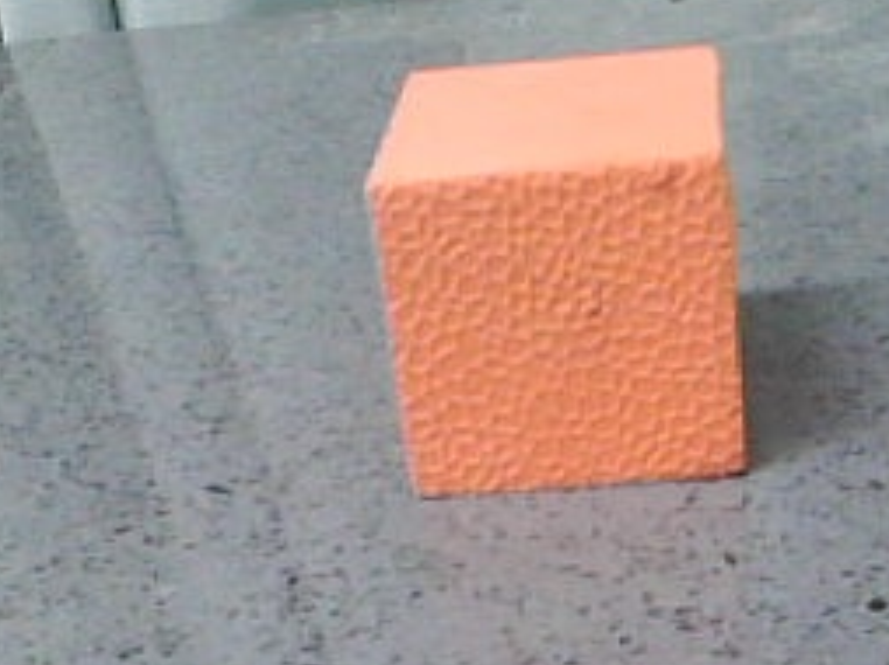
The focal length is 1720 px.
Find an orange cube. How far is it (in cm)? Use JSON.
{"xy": [554, 222], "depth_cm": 28.1}
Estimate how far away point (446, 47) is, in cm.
56.6
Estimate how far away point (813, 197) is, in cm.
41.7
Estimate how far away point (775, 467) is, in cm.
30.5
